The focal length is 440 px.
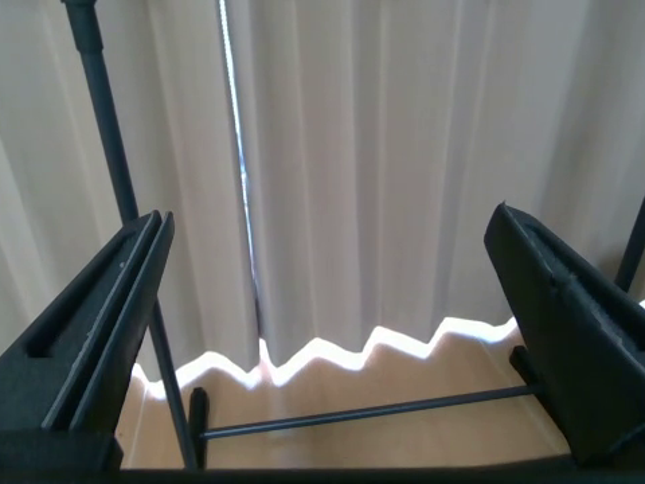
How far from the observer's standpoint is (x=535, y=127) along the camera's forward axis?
85.1 centimetres

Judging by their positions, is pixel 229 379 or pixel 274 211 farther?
pixel 229 379

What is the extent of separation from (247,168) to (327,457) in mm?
570

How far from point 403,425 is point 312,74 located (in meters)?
0.701

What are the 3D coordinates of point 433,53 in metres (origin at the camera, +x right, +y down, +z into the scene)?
(0.184, -0.318, 0.755)

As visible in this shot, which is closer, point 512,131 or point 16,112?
point 16,112

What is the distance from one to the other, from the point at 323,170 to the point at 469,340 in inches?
23.29

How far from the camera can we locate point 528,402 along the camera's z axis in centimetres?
95.1

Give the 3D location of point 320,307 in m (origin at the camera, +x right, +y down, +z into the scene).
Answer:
(-0.008, 0.149, 1.020)

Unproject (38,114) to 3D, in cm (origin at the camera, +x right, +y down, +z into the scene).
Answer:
(-47.4, -21.2, 70.4)

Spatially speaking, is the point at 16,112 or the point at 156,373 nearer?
the point at 16,112

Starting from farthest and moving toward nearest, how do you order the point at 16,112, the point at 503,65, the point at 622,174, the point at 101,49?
1. the point at 622,174
2. the point at 503,65
3. the point at 16,112
4. the point at 101,49

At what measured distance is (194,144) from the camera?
0.778 m

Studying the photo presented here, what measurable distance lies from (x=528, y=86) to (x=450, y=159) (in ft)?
0.597

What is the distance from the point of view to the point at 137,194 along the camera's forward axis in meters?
0.779

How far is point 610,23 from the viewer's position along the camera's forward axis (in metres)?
0.772

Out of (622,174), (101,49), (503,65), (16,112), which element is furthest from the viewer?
(622,174)

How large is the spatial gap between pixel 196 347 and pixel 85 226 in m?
0.375

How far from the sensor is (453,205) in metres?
0.925

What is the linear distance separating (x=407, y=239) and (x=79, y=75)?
0.675 m

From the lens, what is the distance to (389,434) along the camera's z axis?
89.4 cm

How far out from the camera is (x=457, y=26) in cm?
72.6

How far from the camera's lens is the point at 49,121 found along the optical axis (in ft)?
2.349
